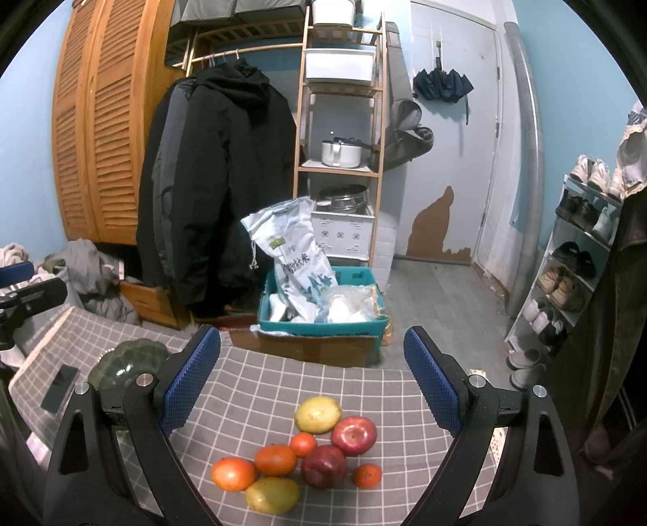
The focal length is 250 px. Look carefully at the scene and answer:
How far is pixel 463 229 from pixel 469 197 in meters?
0.247

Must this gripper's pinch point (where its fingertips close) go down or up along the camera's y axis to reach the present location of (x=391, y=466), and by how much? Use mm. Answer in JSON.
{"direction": "down", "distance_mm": 307}

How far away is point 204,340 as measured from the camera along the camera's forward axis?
93 mm

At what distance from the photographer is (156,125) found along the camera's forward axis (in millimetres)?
607

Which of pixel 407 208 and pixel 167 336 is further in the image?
pixel 407 208

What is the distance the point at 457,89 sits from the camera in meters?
1.019

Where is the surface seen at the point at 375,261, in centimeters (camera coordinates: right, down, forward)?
(32.8, -0.2, 127.8)

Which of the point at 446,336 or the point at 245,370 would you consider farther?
the point at 446,336

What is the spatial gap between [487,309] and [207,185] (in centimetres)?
156.4

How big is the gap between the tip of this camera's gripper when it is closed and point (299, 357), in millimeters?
617

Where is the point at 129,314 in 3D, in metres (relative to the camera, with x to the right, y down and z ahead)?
(-0.861, 0.245, 0.923)

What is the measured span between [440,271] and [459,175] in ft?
2.301

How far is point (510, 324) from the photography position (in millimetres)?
1093

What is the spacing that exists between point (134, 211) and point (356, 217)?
820mm

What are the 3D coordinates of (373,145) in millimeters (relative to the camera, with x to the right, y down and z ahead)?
(230, -444, 860)

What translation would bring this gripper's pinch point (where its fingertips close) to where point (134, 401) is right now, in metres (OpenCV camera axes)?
(-0.058, 0.008, -0.075)

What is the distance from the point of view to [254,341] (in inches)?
34.37

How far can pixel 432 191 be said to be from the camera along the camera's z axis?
1.523 m

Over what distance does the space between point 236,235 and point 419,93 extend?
1.430 m

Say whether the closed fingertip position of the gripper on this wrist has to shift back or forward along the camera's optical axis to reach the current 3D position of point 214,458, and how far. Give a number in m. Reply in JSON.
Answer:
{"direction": "forward", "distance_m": 0.159}

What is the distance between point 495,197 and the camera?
140.0 centimetres

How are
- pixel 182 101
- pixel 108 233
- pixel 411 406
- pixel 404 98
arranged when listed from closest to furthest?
pixel 411 406, pixel 182 101, pixel 404 98, pixel 108 233

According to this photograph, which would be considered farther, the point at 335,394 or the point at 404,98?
the point at 404,98

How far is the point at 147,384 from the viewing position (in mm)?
64

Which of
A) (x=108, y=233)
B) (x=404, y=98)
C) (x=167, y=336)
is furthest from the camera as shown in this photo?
(x=108, y=233)

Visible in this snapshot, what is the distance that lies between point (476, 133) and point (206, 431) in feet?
6.537

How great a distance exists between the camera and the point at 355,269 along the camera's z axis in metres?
0.865
